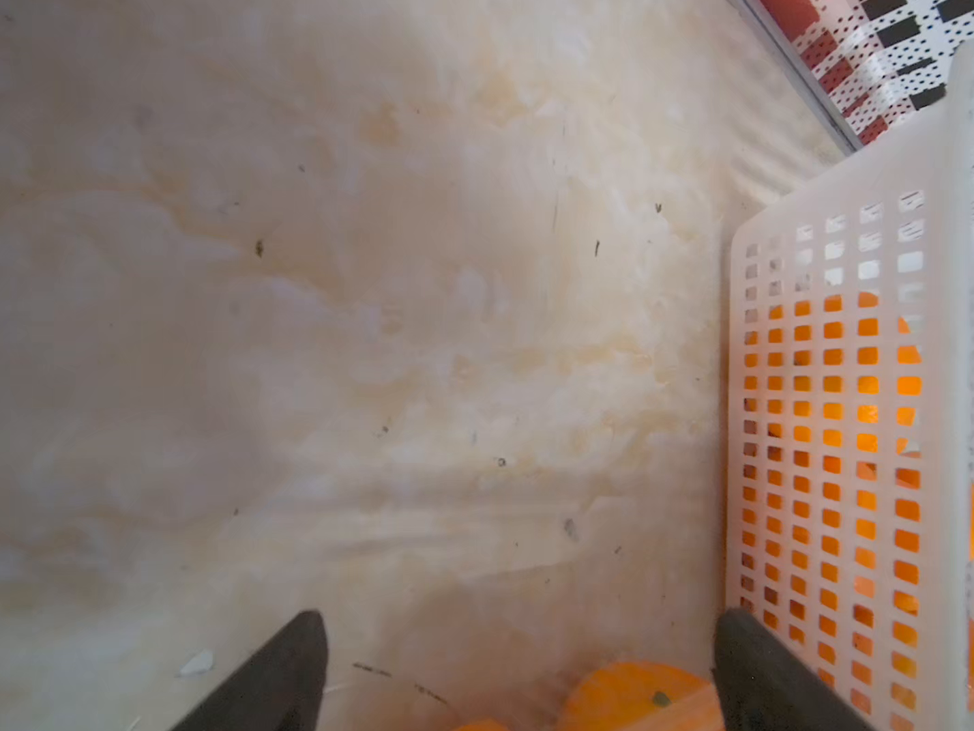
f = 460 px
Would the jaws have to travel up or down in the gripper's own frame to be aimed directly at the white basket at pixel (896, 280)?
up
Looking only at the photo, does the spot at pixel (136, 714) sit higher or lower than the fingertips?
lower
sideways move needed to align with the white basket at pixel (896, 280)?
144 mm right
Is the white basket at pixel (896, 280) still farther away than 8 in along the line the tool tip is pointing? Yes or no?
no
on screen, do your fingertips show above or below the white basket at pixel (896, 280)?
below
